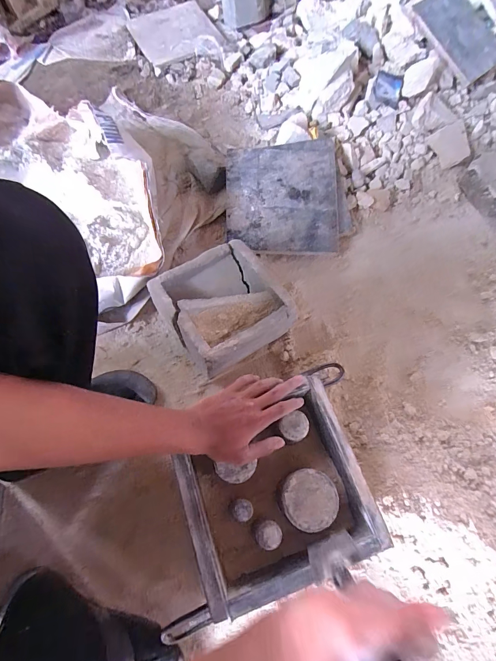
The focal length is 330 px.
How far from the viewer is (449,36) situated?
0.847 m

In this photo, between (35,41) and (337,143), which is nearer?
(337,143)

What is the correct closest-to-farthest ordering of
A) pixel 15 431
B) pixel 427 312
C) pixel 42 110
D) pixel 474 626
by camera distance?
pixel 15 431, pixel 474 626, pixel 427 312, pixel 42 110

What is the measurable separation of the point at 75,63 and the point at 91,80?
7.4 cm

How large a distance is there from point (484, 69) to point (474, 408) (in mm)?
914

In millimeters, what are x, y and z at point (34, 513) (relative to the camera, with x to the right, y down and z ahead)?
(-344, 295, 530)

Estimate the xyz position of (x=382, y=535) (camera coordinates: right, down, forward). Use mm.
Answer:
(172, 263, 421)

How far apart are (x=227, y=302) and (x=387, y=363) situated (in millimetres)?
333

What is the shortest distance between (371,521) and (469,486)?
0.223 m

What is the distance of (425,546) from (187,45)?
1345 mm

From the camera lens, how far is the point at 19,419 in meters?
0.234

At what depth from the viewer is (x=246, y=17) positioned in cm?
100.3

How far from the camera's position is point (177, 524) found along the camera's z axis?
52.5cm

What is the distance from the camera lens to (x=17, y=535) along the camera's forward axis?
0.516 metres

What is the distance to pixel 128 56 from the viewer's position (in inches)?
37.13

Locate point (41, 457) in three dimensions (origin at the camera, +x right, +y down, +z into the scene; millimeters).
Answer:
(-166, 102, 264)

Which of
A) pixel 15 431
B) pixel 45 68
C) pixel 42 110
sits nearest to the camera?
pixel 15 431

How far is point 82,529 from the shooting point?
20.57 inches

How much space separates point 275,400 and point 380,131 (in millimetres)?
752

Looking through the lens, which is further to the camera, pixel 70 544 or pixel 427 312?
pixel 427 312

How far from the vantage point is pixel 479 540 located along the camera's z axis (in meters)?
0.463

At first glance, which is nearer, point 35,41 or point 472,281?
point 472,281

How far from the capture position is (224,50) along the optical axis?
971mm
